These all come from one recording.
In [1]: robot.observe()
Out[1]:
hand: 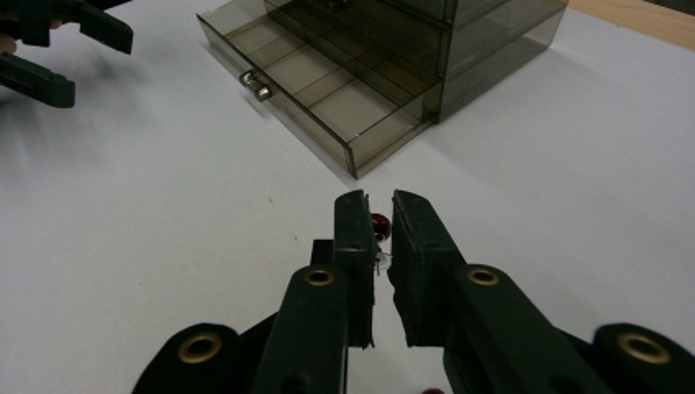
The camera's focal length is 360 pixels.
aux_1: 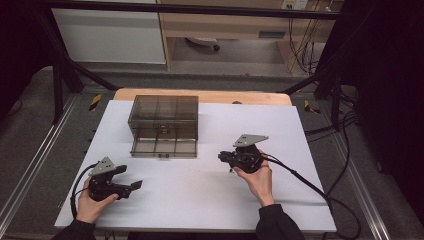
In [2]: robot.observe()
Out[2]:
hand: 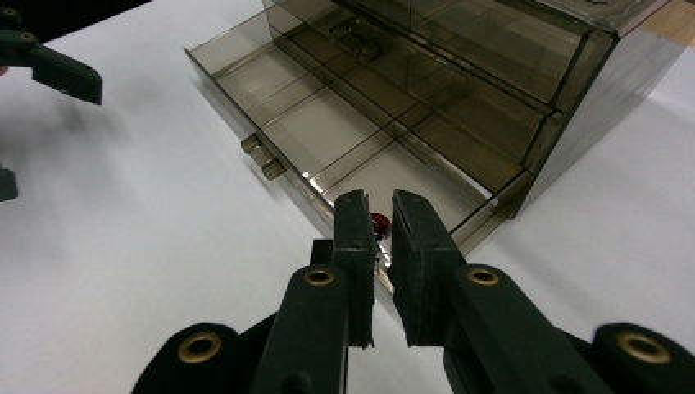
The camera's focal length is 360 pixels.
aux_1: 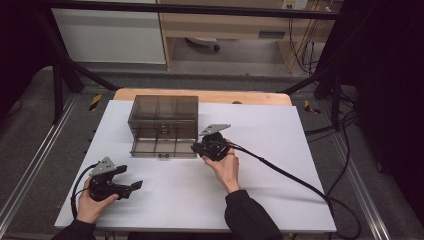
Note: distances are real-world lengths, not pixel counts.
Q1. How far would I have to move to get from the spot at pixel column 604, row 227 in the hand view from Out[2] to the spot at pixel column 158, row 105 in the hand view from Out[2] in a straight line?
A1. 300 mm

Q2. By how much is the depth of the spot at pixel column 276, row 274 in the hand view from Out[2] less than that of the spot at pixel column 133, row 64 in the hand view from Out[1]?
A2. 159 mm

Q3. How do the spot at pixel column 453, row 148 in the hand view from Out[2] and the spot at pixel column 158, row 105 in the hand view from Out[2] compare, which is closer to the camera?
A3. the spot at pixel column 453, row 148 in the hand view from Out[2]

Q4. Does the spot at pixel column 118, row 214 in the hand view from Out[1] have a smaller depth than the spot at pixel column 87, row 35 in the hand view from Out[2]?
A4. yes

